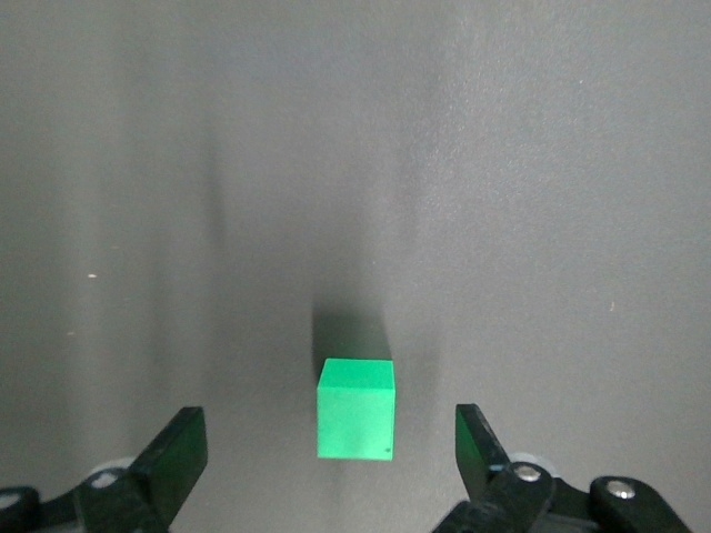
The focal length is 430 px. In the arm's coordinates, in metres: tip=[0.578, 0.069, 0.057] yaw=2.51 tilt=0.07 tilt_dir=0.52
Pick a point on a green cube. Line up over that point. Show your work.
Green cube: at (356, 410)
Spot straight below the gripper: (338, 399)
Offset right in the image ~ 0.008 m
Offset up in the image ~ -0.006 m
Image right, in the arm's axes = (cos(yaw), sin(yaw)) = (cos(2.51), sin(2.51)) = (-0.807, 0.590)
Image up, in the arm's axes = (-sin(yaw), cos(yaw)) = (-0.590, -0.807)
Move = offset right * image right + offset up * image up = 0.008 * (-0.807, 0.590) + (-0.006) * (-0.590, -0.807) = (-0.003, 0.010) m
New position = tip + move = (0.578, 0.069) + (-0.003, 0.010) = (0.575, 0.079) m
Length of the move = sqrt((-0.003)**2 + 0.010**2) = 0.010 m
Already lined up (within 0.02 m)? 0.010 < 0.02, so yes
